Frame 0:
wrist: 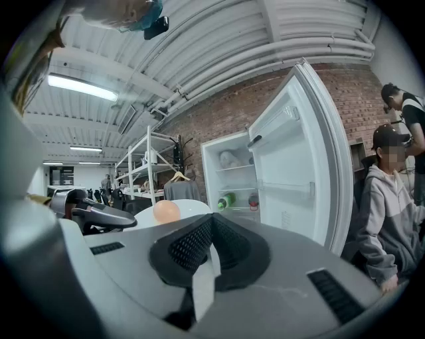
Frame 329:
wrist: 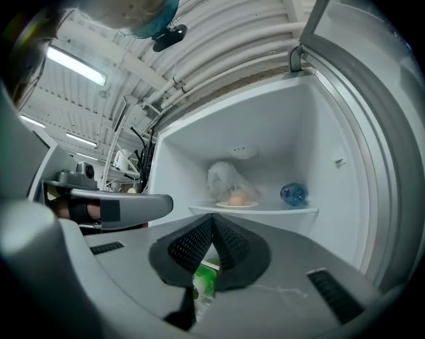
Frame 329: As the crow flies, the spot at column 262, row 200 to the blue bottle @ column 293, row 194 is 23.4 centimeters.
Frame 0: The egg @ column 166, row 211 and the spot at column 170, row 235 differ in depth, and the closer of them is the spot at column 170, row 235.
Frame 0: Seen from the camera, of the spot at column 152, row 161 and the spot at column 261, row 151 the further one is the spot at column 152, row 161.
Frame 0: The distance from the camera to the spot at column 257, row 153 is 57.3 centimeters.
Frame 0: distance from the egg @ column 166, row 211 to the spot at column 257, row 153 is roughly 56.8 centimeters
